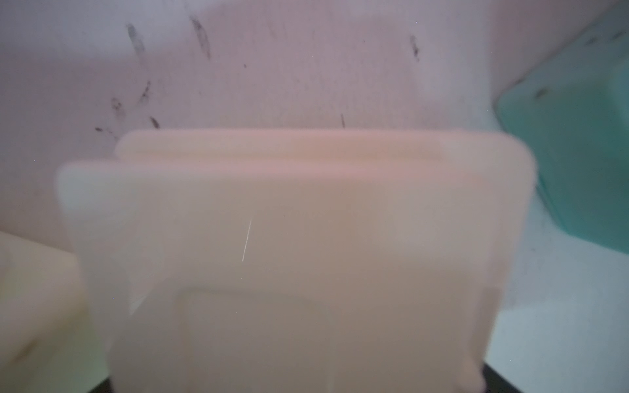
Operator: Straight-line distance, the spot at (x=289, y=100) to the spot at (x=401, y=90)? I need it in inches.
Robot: 1.7 inches
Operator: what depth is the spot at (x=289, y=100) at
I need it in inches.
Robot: 3.3 inches
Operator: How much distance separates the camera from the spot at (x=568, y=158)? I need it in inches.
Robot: 2.6 inches
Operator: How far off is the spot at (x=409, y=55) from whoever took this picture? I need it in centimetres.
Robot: 7.9 centimetres
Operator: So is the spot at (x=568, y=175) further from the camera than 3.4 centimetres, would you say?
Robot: Yes
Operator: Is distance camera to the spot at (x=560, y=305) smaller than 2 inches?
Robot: No
